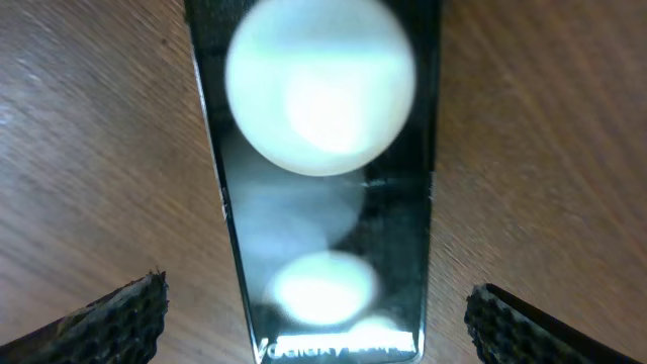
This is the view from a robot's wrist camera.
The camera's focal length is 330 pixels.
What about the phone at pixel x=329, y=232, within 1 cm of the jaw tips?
No
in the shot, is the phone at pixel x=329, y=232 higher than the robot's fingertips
Yes
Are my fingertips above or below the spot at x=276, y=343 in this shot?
Above
